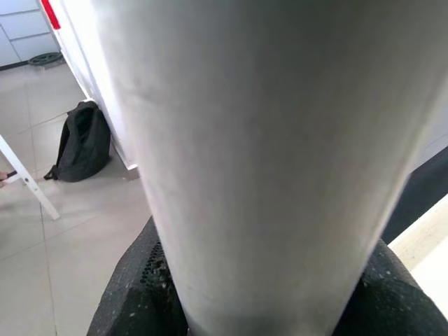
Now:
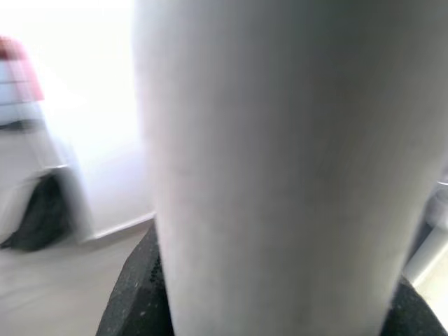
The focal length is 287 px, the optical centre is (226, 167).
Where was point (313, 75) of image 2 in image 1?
out of view
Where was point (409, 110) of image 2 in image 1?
out of view
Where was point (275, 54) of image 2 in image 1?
out of view
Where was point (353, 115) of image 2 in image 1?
out of view
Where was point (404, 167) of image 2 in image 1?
out of view
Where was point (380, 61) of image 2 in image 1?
out of view
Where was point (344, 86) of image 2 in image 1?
out of view
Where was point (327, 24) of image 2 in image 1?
out of view
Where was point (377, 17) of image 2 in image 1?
out of view
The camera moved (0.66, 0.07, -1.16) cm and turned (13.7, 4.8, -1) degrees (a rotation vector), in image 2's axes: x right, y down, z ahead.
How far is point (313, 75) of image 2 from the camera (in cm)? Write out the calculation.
In image 1: out of view, so can't triangulate
Depth by eye ≈ 4.5 cm
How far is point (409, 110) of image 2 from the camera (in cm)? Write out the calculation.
In image 1: out of view, so can't triangulate
Depth by eye ≈ 4.9 cm
